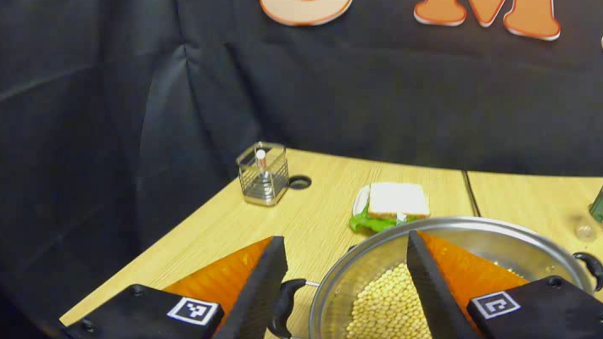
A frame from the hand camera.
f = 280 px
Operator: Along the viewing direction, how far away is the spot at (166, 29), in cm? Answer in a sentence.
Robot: The spot at (166, 29) lies at roughly 66.9 cm from the camera.
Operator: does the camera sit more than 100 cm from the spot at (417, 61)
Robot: No
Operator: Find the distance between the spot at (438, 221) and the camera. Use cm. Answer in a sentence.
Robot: The range from the camera to the spot at (438, 221) is 30.4 cm.
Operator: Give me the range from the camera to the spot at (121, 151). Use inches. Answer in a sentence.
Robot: The camera sees the spot at (121, 151) at a depth of 26.3 in.
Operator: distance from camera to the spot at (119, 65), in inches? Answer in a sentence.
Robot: Measured from the camera, the spot at (119, 65) is 23.1 in away.
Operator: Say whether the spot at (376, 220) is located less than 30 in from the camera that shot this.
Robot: Yes
